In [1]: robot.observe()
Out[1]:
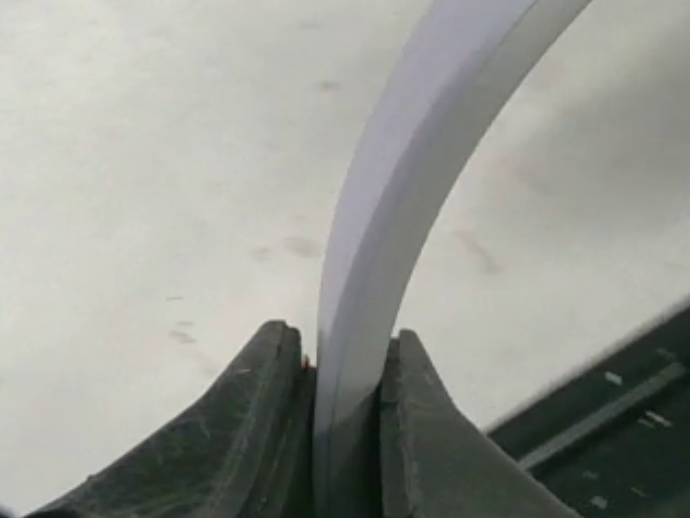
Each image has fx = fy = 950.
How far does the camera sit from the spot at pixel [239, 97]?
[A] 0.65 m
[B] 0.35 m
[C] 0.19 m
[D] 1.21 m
B
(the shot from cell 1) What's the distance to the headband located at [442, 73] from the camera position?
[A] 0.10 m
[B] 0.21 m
A
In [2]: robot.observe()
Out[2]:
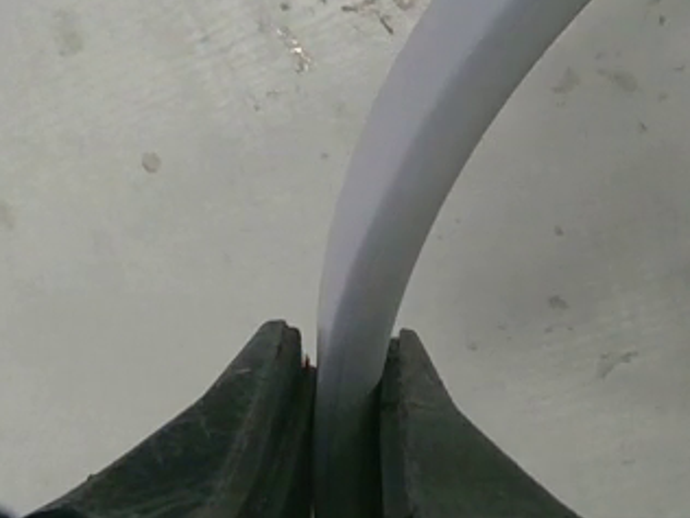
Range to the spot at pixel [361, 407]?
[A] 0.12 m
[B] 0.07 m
A
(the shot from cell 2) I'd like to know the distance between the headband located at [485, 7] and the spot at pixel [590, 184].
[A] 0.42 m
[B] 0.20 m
B
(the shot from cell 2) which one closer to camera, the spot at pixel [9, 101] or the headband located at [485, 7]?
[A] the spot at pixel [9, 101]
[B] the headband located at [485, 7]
B
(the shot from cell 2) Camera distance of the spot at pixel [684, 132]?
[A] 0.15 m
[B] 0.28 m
B
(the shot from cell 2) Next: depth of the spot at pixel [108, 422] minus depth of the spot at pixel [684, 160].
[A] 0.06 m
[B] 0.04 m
A
